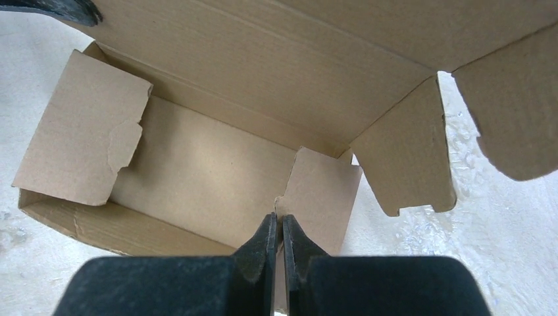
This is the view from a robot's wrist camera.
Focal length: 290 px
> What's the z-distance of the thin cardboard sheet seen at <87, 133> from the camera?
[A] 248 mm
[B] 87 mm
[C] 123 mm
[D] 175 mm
D
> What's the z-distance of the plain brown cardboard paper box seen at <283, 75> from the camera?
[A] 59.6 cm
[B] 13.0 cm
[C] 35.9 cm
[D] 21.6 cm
B
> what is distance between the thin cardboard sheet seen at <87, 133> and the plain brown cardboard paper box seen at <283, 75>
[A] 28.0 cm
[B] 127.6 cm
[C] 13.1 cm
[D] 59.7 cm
C
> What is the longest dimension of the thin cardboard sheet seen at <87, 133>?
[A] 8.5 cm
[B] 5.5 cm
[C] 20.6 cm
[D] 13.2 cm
A
